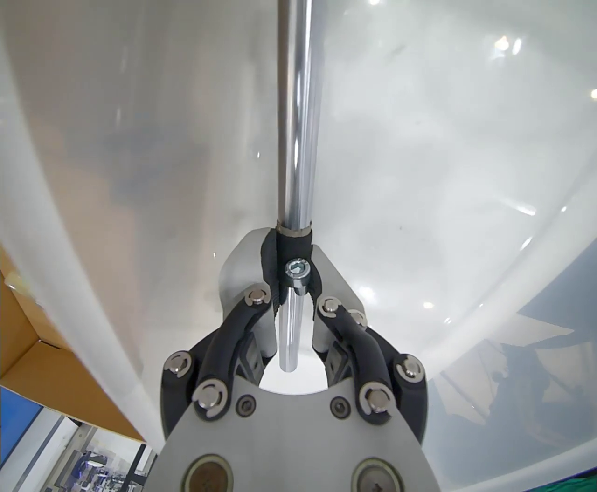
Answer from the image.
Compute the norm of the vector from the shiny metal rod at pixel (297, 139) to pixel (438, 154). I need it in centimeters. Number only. 7.4
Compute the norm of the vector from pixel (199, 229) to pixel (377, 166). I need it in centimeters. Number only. 11.5
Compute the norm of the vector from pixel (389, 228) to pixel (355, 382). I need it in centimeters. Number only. 9.4
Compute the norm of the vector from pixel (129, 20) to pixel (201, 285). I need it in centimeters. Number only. 15.6
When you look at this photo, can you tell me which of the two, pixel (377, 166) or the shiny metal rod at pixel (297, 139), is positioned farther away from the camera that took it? pixel (377, 166)
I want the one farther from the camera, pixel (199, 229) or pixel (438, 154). pixel (199, 229)
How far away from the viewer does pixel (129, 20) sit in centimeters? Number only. 8.7
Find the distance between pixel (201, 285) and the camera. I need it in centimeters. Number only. 17.5
